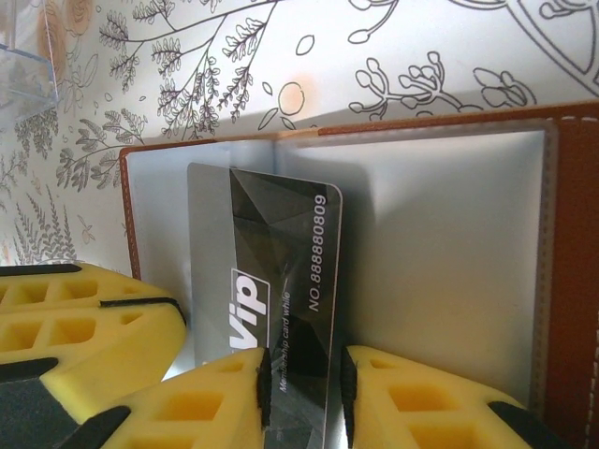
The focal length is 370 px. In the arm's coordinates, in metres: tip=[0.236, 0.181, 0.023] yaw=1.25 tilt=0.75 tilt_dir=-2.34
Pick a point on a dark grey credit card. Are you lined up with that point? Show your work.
Dark grey credit card: pixel (281, 271)
Spot straight below the gripper: (306, 363)
Gap right in the picture ≈ -0.004 m
Gap up in the picture ≈ 0.025 m
Picture right, in the arm's axes = (cos(yaw), sin(yaw)) = (cos(1.25), sin(1.25)) = (0.315, 0.949)
Picture up, in the arm's axes = (-sin(yaw), cos(yaw)) = (-0.949, 0.315)
Move = gap right * picture right + gap up * picture up = -0.004 * (0.315, 0.949) + 0.025 * (-0.949, 0.315) = (-0.025, 0.004) m
Target = tip + move = (0.236, 0.181) + (-0.025, 0.004) = (0.211, 0.185) m
Distance to move = sqrt((-0.025)^2 + 0.004^2) = 0.025 m
Lined up (within 0.02 m)? 0.025 >= 0.02, so no
